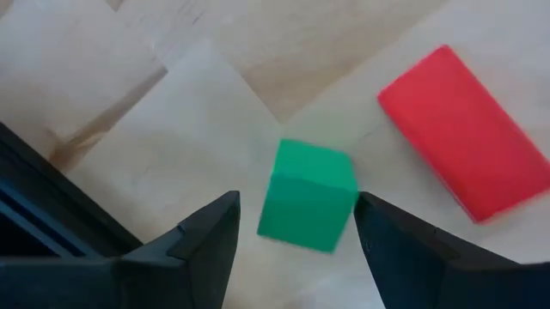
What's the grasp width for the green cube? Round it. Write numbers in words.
three centimetres

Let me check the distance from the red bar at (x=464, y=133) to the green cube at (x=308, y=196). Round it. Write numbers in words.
six centimetres

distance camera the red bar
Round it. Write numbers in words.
ten centimetres

